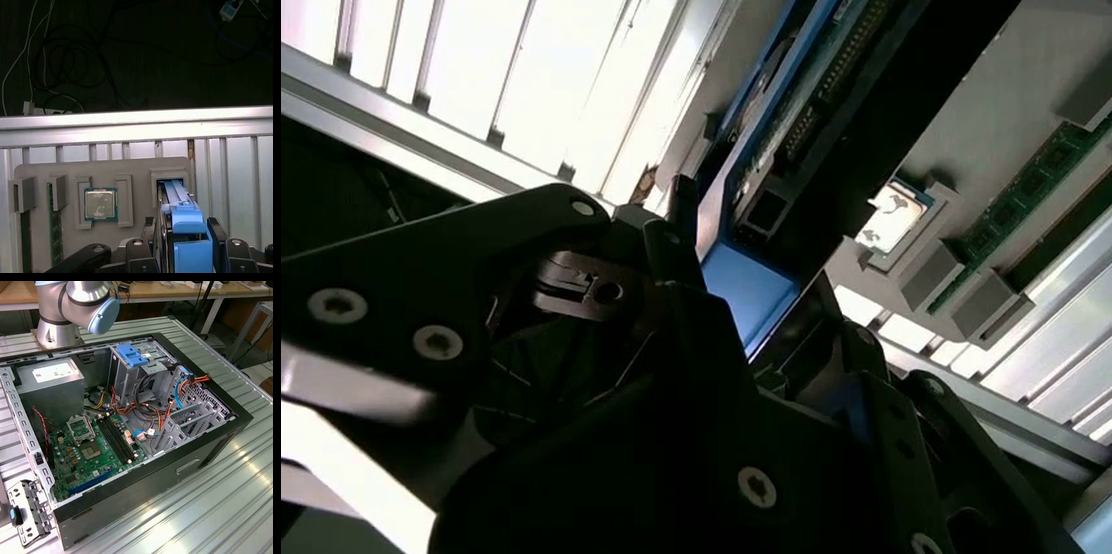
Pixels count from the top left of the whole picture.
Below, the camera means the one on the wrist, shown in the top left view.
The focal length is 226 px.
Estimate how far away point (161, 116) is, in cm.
27.5
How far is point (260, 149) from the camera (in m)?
0.28
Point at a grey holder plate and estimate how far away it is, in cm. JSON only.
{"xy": [139, 171], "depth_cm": 26.6}
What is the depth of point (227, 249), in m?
0.10
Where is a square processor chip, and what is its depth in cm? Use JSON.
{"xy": [100, 203], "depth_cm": 25.2}
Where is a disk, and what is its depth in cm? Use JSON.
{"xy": [179, 196], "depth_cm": 17.1}
